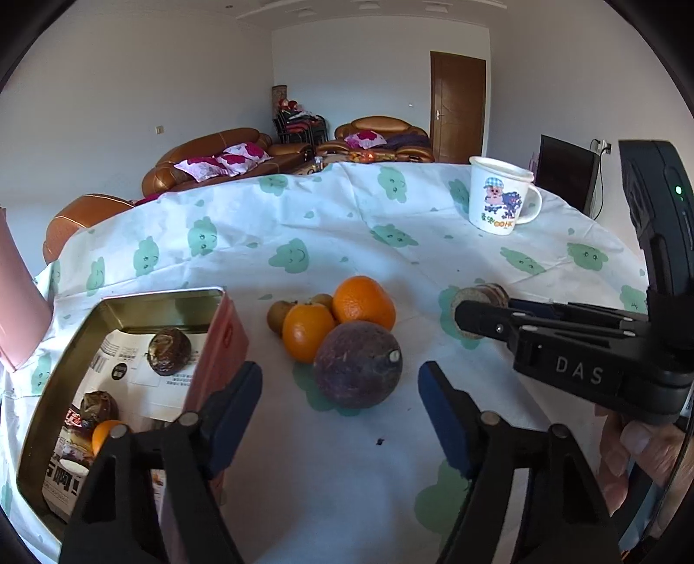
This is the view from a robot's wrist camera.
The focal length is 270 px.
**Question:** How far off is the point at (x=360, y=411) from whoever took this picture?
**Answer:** Maybe 14.9 cm.

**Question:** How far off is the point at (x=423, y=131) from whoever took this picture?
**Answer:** Maybe 330.0 cm.

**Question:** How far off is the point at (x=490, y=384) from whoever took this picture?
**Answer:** Maybe 15.3 cm.

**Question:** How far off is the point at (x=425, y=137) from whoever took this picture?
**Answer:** Maybe 311.9 cm.

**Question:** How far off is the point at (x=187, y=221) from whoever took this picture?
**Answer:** Maybe 31.5 cm.

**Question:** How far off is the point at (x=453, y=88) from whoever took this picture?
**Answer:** Maybe 290.6 cm.

